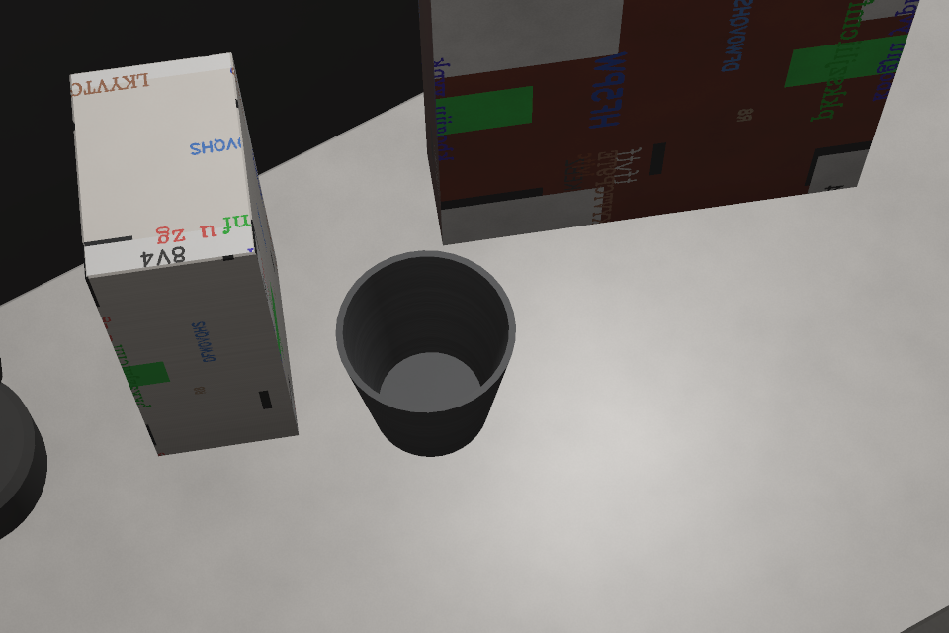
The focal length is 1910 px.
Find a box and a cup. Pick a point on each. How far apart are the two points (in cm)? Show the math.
Box: pixel (182, 251), depth ≈ 71.8 cm
Cup: pixel (426, 348), depth ≈ 88.6 cm
Offset in the image plane ≈ 9.6 cm
Depth offset = 88.6 − 71.8 = 16.8 cm
Straight-line distance = √(offset in the image plane² + depth offset²) = √(9.6² + 16.8²) = 19.3 cm
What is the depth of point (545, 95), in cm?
81.3
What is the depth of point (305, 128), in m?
1.094
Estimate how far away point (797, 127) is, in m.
0.870
